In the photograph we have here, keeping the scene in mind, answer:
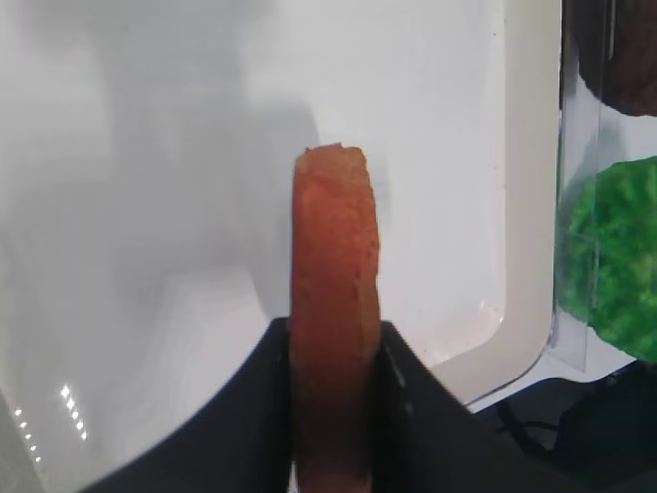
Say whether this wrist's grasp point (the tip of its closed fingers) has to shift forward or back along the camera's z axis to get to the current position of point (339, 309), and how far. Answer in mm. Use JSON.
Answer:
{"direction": "back", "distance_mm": 31}

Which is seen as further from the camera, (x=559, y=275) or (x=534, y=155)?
(x=559, y=275)

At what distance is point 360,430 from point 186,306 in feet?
0.399

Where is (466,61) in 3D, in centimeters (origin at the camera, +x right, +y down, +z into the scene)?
(5.9, -7.0, 21.9)

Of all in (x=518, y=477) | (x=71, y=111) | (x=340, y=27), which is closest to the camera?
(x=518, y=477)

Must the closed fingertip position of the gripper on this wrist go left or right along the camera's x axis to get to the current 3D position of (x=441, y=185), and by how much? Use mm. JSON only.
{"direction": "right", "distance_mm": 51}

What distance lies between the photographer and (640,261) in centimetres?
25.8

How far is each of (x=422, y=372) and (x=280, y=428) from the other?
27 mm

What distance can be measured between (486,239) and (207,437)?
0.683ft

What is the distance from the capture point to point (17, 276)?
17.0 cm

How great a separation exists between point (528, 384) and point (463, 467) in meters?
0.271

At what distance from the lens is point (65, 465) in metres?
0.194

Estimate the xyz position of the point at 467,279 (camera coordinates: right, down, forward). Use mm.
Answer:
(70, 29, 257)

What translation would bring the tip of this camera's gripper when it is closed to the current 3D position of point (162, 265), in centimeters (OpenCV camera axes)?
(-6.4, -1.2, 6.8)

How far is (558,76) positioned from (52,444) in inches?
9.75

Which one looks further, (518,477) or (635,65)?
(635,65)

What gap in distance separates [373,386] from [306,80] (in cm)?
13.1

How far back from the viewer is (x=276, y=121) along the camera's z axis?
19.2 centimetres

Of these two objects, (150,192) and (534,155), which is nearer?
(150,192)

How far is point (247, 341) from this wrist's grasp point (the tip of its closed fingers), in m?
0.101

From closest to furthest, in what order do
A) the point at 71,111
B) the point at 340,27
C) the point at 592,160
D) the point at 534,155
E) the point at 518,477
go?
1. the point at 518,477
2. the point at 71,111
3. the point at 340,27
4. the point at 534,155
5. the point at 592,160

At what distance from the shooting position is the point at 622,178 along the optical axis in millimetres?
251

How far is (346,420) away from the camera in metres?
0.092

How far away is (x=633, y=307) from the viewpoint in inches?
10.62

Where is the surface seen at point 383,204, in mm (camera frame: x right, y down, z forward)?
(24, -8, 223)

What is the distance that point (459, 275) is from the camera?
25.4 centimetres

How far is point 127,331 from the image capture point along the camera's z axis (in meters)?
0.190
